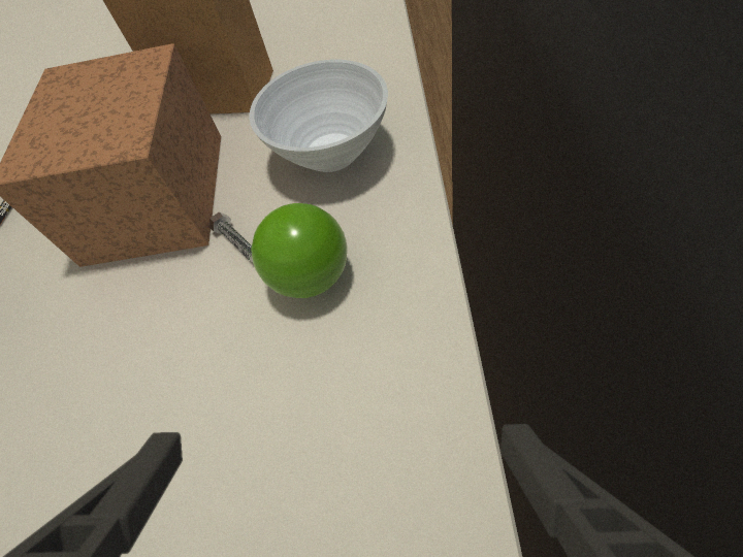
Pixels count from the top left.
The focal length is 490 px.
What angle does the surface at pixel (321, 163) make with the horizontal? approx. 59°
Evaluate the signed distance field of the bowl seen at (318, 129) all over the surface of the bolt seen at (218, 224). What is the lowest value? approx. 6.6 centimeters
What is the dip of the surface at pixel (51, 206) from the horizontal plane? approx. 90°
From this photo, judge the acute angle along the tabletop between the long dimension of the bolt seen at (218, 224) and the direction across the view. approx. 47°
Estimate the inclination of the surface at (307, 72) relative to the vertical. approx. 17°
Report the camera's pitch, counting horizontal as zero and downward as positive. approx. 56°
